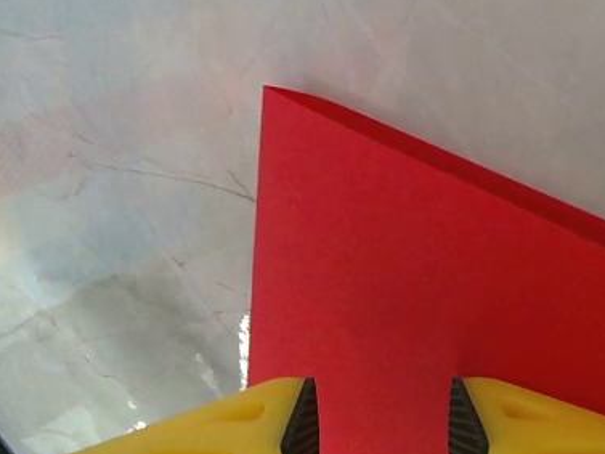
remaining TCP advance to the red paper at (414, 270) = 11 millimeters.
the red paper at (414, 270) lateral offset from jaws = Right 5 millimeters.
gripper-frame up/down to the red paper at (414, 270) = Up 18 millimeters.
